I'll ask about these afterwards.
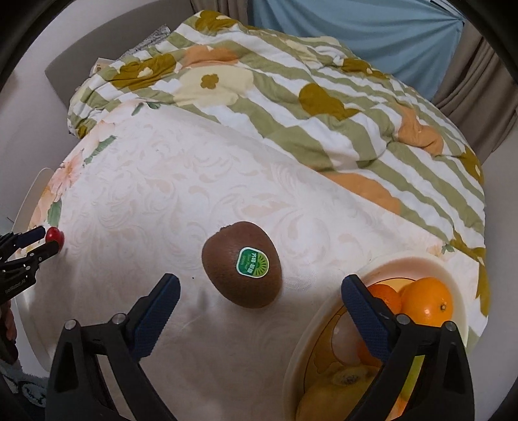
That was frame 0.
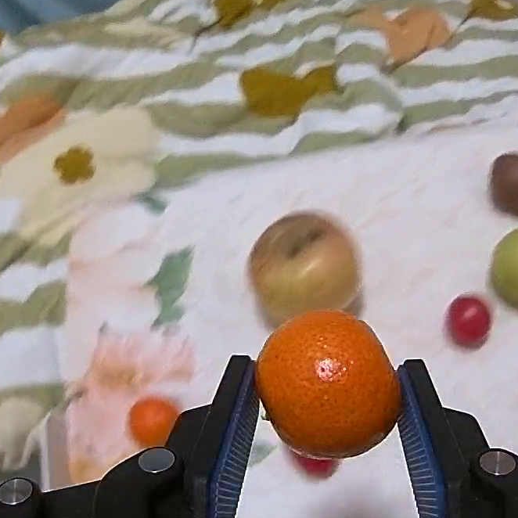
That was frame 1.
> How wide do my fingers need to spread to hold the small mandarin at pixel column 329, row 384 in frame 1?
Side to side, the width of the small mandarin at pixel column 329, row 384 in frame 1 is about 30 mm.
